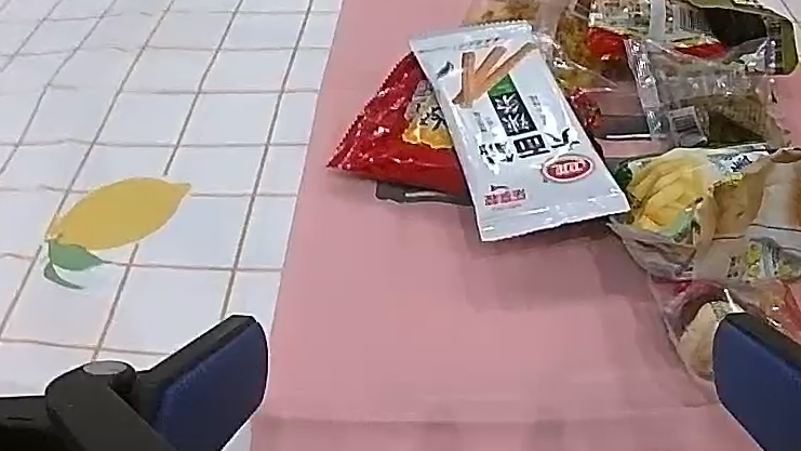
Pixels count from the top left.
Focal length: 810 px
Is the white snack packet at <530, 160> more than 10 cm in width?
No
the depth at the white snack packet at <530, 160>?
Estimated at 33.6 cm.
